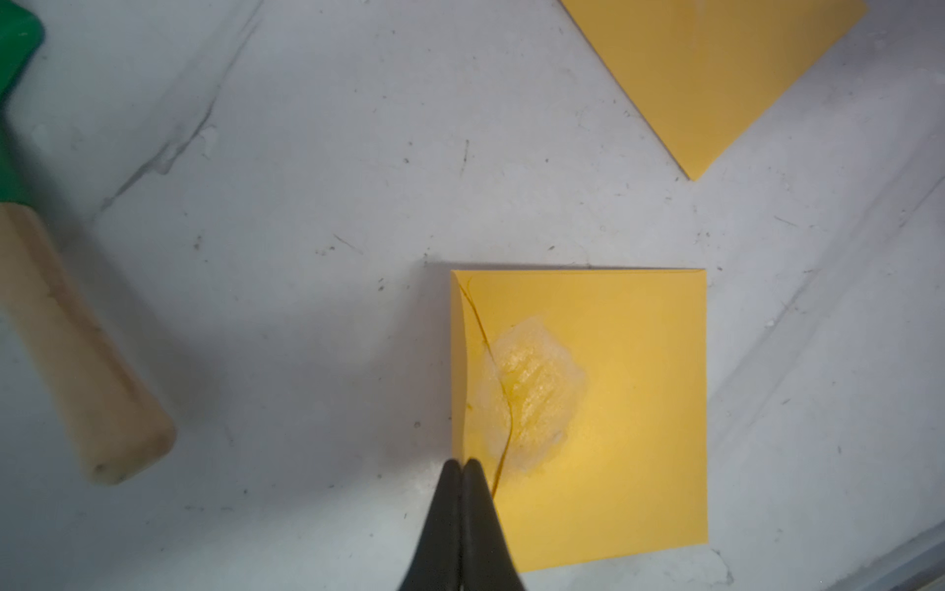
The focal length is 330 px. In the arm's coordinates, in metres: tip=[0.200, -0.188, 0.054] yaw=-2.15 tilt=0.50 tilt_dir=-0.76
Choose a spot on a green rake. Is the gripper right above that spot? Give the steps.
Green rake: pixel (77, 347)
Going straight down, the gripper lands at: (455, 428)
Error right in the image: about -0.118 m
Error up in the image: about 0.035 m
Image right, in the arm's axes = (cos(yaw), sin(yaw)) = (cos(-2.15), sin(-2.15)) = (-0.547, -0.837)
Image up, in the arm's axes = (-sin(yaw), cos(yaw)) = (0.837, -0.547)
Move = error right * image right + error up * image up = -0.118 * (-0.547, -0.837) + 0.035 * (0.837, -0.547) = (0.094, 0.080) m
New position = tip + move = (0.200, -0.188) + (0.094, 0.080) = (0.294, -0.108) m
Distance to move = sqrt(0.094^2 + 0.080^2) = 0.123 m
Lined up (within 0.02 m)? 0.123 >= 0.02, so no
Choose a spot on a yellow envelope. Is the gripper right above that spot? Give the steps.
Yellow envelope: pixel (613, 409)
Going straight down, the gripper lands at: (455, 428)
Error right in the image: about 0.064 m
Error up in the image: about 0.007 m
Image right, in the arm's axes = (cos(yaw), sin(yaw)) = (cos(-2.15), sin(-2.15)) = (-0.547, -0.837)
Image up, in the arm's axes = (-sin(yaw), cos(yaw)) = (0.837, -0.547)
Move = error right * image right + error up * image up = 0.064 * (-0.547, -0.837) + 0.007 * (0.837, -0.547) = (-0.029, -0.057) m
New position = tip + move = (0.200, -0.188) + (-0.029, -0.057) = (0.171, -0.245) m
Distance to move = sqrt((-0.029)^2 + (-0.057)^2) = 0.064 m
Lined up (within 0.02 m)? 0.064 >= 0.02, so no
